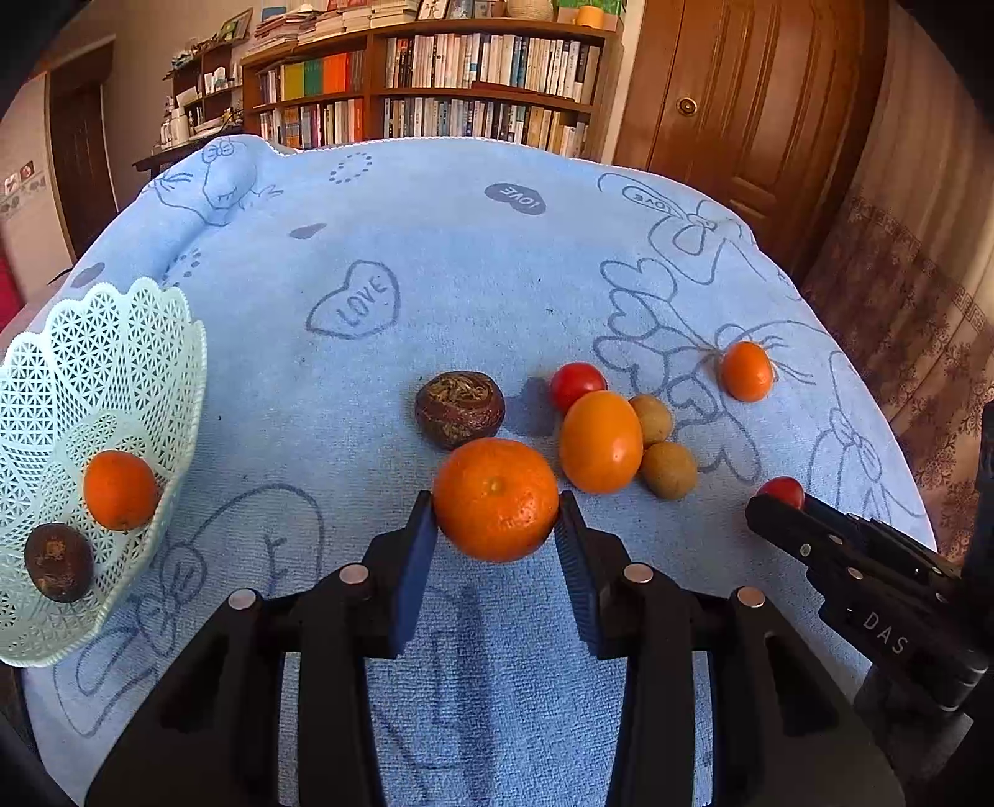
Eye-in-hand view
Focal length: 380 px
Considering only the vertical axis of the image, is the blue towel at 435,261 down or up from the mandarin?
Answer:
up
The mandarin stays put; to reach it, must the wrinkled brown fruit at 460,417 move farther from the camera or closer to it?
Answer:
closer
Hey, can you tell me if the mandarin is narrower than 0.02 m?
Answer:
no
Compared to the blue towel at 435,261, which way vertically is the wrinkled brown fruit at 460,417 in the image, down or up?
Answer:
down
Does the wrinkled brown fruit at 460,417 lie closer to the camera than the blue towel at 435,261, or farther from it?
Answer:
closer
